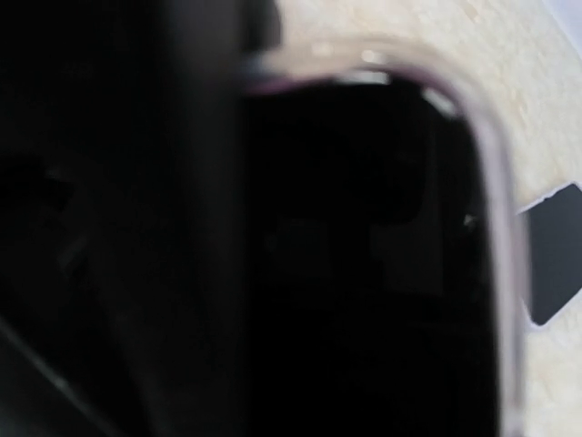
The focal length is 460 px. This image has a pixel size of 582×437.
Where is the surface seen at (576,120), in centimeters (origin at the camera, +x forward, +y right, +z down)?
(42.2, 29.7, -10.0)

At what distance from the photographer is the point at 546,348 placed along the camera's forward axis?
0.925 feet

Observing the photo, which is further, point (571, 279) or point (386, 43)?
point (386, 43)

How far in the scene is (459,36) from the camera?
0.387 m

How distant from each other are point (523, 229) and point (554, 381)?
10.5 cm

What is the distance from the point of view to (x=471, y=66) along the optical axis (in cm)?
37.4

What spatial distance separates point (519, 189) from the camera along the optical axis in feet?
1.094

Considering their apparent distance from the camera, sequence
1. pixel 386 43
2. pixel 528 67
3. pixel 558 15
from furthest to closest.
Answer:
pixel 558 15
pixel 528 67
pixel 386 43

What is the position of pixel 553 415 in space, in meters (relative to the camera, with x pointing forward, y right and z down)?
(0.262, 0.173, 0.127)

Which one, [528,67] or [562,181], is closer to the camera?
[562,181]

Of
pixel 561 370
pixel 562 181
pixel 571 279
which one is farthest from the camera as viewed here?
pixel 562 181

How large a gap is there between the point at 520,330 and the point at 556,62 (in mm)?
338

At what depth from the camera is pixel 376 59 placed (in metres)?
0.325

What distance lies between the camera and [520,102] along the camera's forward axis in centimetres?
38.5

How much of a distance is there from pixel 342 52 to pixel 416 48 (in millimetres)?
79

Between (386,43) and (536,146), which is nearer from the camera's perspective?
(386,43)

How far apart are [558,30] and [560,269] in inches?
14.37

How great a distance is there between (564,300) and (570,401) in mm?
69

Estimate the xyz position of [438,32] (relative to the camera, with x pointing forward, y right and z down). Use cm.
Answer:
(37.5, 13.2, -16.1)

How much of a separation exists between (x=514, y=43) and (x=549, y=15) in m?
0.150

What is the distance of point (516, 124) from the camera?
36.7cm

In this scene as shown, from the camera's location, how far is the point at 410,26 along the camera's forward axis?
360 millimetres

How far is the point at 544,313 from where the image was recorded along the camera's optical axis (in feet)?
0.903
